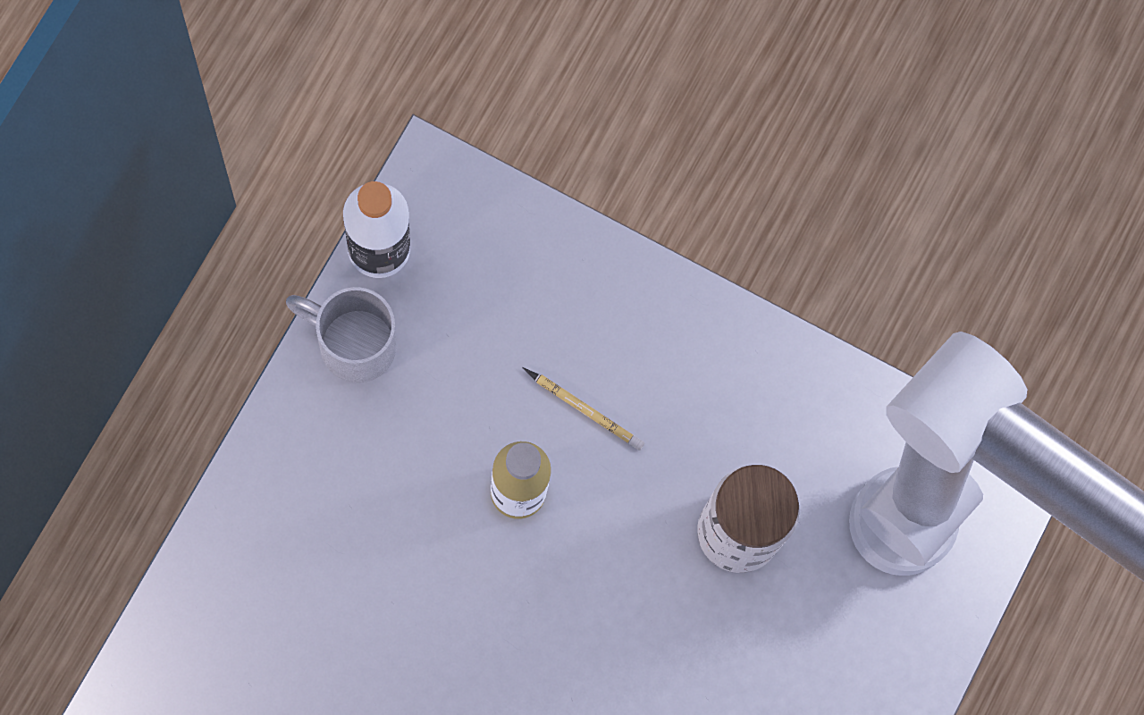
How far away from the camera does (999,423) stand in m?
1.846

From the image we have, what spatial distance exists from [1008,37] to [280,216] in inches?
38.45

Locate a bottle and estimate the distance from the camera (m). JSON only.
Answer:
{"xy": [520, 479], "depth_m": 2.109}

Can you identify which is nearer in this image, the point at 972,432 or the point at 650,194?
the point at 972,432

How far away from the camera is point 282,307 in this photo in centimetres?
304.3

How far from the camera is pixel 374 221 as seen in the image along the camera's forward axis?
7.059 ft

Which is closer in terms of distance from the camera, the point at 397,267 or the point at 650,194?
the point at 397,267

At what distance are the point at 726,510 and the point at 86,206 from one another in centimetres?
77.2

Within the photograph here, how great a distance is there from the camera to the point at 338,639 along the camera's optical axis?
7.216 ft

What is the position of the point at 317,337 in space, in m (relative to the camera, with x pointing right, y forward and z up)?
(-0.230, 2.194, 0.018)

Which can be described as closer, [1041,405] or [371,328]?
[371,328]

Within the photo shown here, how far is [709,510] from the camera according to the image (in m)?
2.135

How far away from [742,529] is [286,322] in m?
1.085

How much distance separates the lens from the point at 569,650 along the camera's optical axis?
2208 millimetres

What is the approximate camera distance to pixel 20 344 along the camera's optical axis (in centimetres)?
247.8

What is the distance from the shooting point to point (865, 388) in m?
2.280

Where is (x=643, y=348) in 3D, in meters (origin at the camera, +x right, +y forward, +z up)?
(0.068, 2.279, 0.009)

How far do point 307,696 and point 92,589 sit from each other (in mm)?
836
